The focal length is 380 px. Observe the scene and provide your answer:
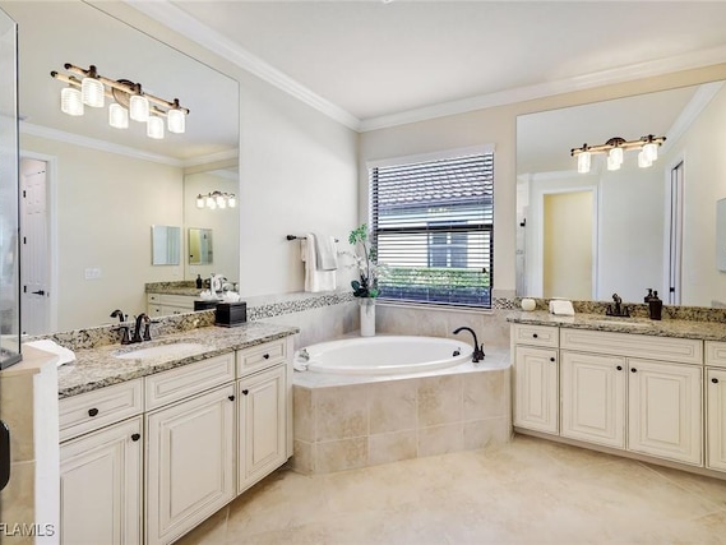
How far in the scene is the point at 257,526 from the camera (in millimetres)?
1883

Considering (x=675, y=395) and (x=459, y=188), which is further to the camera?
(x=459, y=188)

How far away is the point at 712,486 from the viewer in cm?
213

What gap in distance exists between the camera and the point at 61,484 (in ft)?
4.28

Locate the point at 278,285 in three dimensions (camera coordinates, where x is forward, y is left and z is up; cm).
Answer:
(297, 66, -10)

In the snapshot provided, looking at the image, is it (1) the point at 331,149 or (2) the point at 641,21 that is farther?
(1) the point at 331,149

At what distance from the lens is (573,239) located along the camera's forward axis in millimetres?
3024

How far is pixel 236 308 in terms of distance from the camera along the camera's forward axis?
2442 mm

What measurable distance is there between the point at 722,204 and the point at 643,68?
110 centimetres

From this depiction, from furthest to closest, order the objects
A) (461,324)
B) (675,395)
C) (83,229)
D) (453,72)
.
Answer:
(461,324), (453,72), (675,395), (83,229)

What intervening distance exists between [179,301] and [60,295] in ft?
1.98

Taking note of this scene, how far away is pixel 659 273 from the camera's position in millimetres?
2709

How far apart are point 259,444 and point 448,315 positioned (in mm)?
2035

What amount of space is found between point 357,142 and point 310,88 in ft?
2.94

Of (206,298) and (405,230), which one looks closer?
(206,298)

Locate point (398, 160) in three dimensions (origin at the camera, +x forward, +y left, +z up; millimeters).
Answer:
(3688, -356, 1107)

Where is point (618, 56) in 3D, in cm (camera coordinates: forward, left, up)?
(254, -176, 149)

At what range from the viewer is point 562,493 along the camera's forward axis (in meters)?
2.11

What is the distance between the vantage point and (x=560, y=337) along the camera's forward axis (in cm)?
258

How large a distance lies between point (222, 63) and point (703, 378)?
140 inches

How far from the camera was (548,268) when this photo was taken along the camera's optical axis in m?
3.07

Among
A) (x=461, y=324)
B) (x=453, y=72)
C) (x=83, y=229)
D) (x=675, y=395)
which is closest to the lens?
(x=83, y=229)

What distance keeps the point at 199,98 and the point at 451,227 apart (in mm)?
2308
